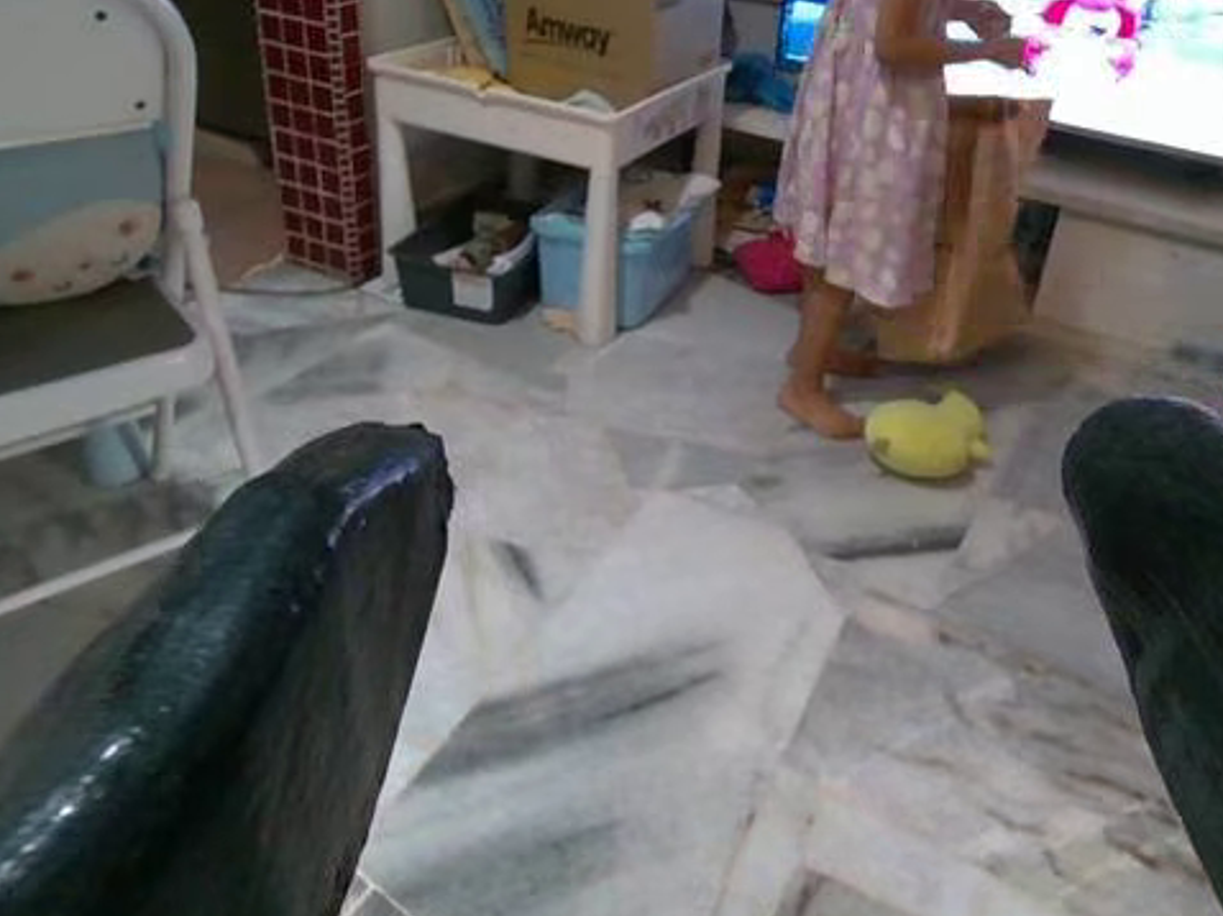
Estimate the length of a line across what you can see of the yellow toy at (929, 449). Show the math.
True span: about 11.7 cm
Endpoints: (921, 403), (934, 478)
Apparent span = sqrt((934 - 921)^2 + (478 - 403)^2) = 76 px
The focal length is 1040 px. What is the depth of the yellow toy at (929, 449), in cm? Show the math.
Depth = focal length * true span / apparent span = 1040 * 11.7 / 76 = 160.1 cm
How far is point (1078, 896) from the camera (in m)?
0.974
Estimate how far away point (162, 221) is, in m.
0.954
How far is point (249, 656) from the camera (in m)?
0.062
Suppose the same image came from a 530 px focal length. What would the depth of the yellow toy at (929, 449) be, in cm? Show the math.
Depth = focal length * true span / apparent span = 530 * 11.7 / 76 = 81.6 cm
